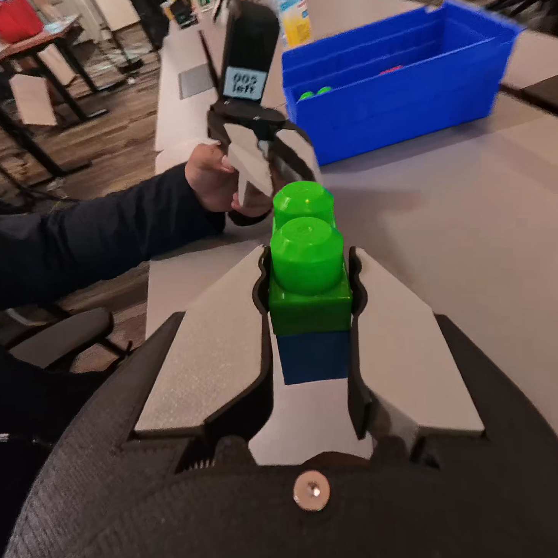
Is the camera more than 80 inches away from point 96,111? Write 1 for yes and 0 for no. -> 1
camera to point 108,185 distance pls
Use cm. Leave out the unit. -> 252.0
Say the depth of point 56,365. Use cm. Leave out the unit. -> 55.4
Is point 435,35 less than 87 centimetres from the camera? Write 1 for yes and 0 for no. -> 1
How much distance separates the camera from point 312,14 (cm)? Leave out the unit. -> 102.4
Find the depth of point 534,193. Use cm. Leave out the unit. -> 31.1
